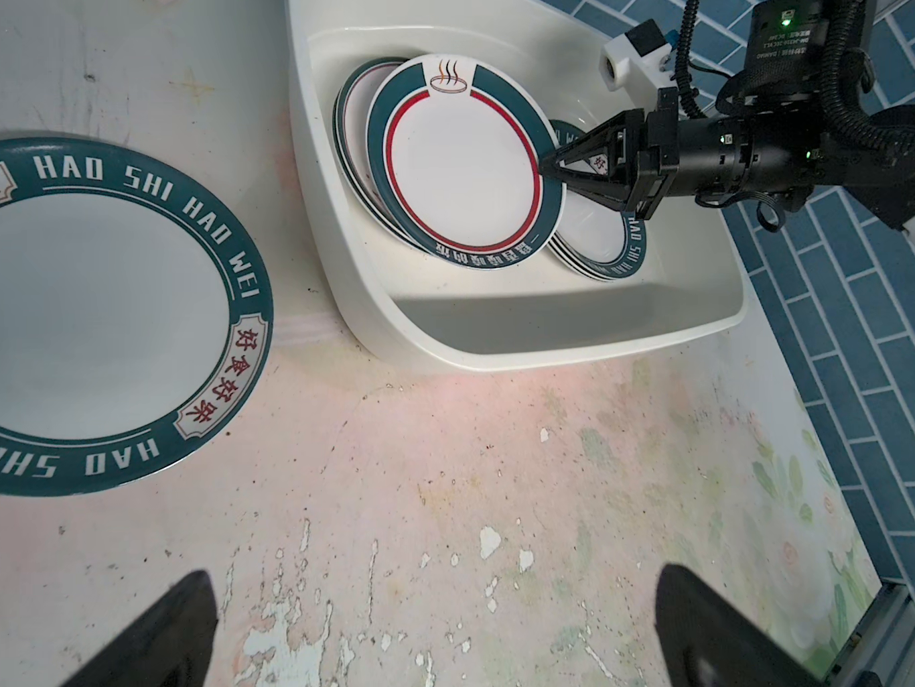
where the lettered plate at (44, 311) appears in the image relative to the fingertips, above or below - above
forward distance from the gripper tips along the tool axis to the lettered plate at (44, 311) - 15.5cm
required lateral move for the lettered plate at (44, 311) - left
